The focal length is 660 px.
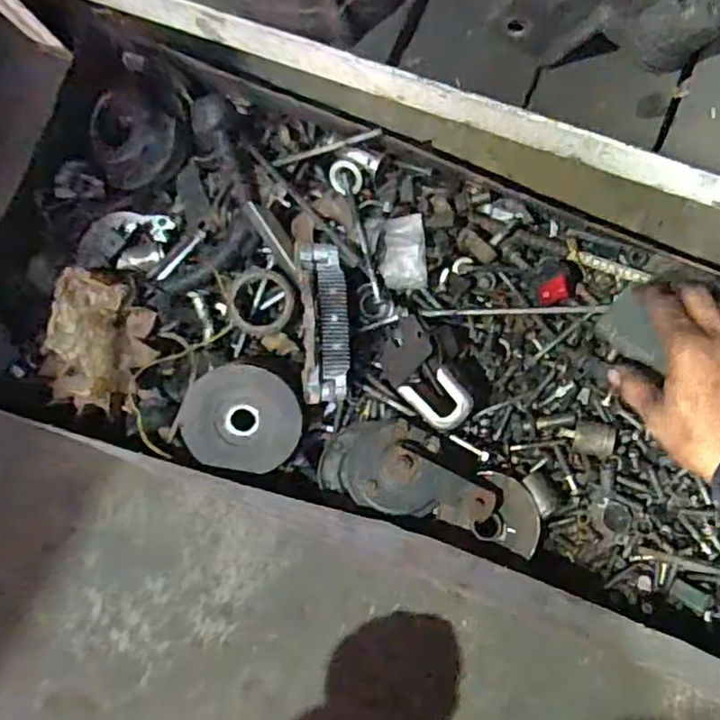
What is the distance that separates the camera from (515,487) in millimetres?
460

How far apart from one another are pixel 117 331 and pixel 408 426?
0.761ft

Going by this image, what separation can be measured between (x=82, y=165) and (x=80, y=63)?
79mm

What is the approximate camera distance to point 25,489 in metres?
0.61

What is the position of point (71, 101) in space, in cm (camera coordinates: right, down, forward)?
(-20.5, -19.5, 58.2)

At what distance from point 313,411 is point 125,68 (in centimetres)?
31.0

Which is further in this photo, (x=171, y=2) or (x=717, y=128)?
(x=171, y=2)

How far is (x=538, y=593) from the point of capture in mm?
435

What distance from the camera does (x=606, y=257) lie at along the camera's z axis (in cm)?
49.6

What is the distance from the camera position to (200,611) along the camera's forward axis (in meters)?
0.55

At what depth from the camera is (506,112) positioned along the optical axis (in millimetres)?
418

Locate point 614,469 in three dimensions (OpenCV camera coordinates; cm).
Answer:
(18.7, 8.1, 44.9)

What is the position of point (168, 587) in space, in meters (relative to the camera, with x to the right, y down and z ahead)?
(-0.139, 0.181, 0.561)

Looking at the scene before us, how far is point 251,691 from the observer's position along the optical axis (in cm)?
52.5

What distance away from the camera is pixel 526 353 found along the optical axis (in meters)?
0.49

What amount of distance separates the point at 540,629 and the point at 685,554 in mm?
118

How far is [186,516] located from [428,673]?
0.741 feet

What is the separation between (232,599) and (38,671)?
0.16 metres

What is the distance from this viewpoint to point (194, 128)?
571 mm
